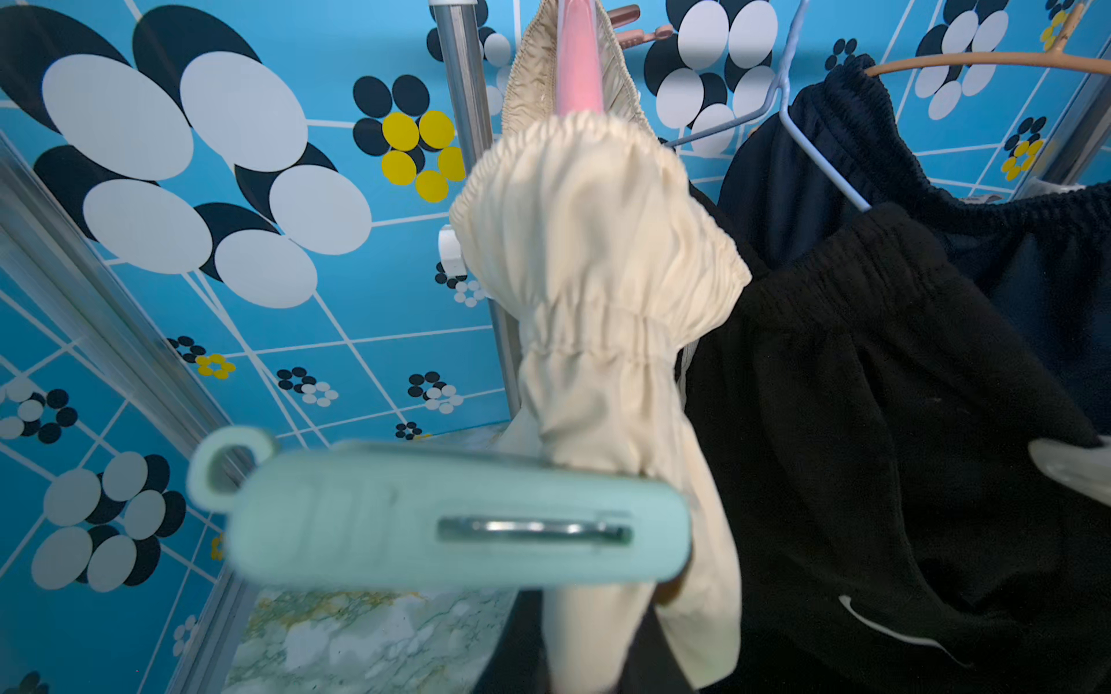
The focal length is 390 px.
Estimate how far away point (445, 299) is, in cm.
49.6
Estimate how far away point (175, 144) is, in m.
0.347
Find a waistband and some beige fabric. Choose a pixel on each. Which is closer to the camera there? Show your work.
Waistband: at (877, 266), depth: about 17.7 cm
Beige fabric: at (665, 283), depth: about 7.7 cm
Depths: 7.7 < 17.7
Answer: beige fabric
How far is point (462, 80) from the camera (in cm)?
19.7
